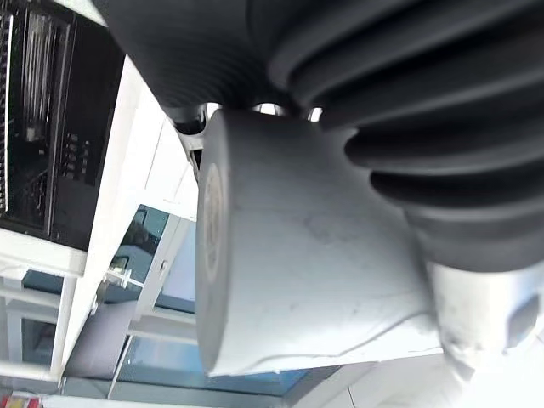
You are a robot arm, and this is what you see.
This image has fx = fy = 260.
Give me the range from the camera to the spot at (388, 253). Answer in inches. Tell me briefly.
The camera is 2.9 in from the spot at (388, 253).
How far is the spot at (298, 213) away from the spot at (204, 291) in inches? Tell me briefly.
Around 1.6 in.
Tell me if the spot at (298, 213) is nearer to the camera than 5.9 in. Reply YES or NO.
YES
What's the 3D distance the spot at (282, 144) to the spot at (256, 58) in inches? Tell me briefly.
Straight line: 0.9 in.
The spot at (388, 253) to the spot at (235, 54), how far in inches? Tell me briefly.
Just about 2.7 in.
